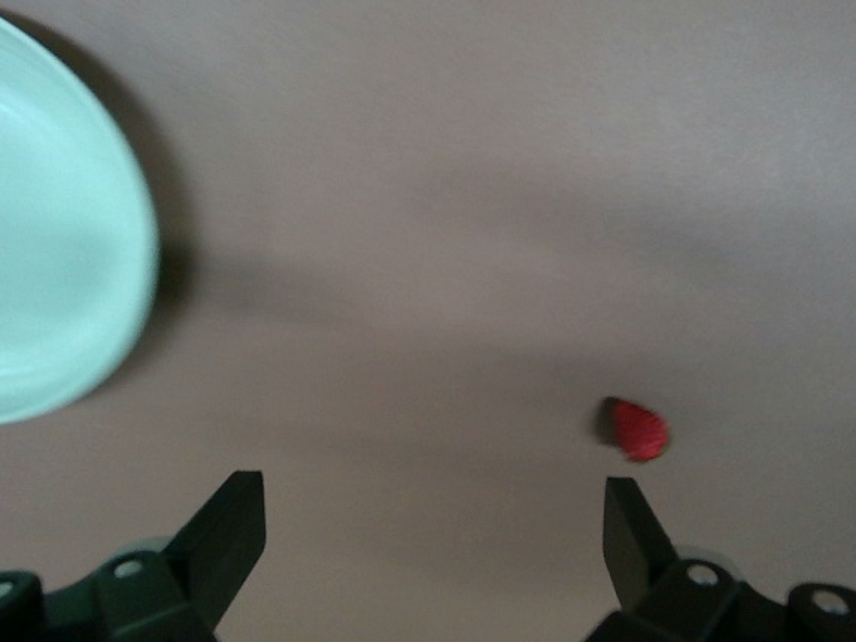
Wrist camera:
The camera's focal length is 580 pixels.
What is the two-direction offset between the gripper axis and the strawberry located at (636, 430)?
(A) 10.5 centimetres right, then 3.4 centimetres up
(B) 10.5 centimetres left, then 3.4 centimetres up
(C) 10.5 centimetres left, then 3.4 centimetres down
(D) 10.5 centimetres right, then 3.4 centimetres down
D
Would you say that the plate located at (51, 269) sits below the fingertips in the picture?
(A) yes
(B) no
B
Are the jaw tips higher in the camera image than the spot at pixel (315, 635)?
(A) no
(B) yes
B
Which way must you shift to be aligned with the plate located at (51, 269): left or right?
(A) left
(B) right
A
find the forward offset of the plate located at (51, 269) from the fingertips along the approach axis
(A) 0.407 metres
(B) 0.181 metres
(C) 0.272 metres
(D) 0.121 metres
D
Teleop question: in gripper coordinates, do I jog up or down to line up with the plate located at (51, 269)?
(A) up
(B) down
A
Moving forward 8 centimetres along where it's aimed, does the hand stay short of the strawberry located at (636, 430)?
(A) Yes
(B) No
A
